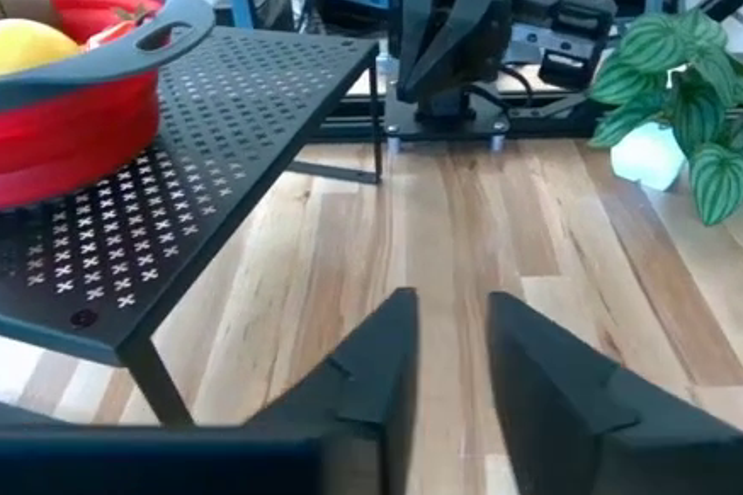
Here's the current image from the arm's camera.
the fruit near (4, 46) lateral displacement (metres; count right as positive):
-0.176
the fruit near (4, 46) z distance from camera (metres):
0.224
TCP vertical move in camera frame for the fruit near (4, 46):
up
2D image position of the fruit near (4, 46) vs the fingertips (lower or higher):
higher
